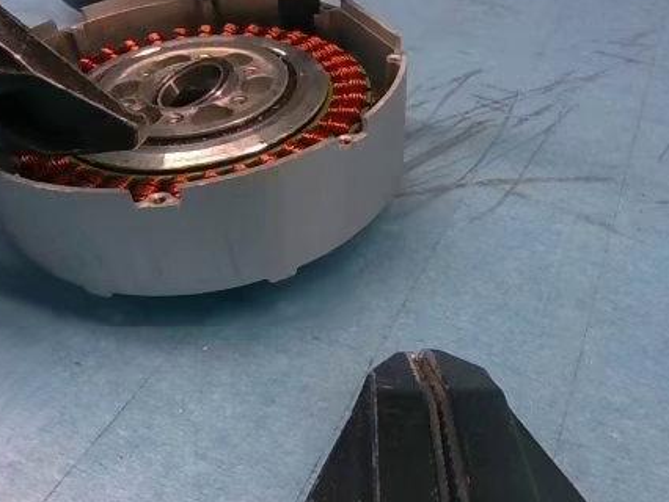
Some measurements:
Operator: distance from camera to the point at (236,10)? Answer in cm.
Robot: 17.8 cm
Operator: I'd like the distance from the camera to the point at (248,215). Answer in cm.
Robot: 11.8 cm
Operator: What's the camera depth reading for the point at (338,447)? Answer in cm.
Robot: 7.6 cm
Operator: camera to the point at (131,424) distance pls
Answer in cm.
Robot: 11.2 cm
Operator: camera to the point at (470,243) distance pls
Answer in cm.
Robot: 14.8 cm
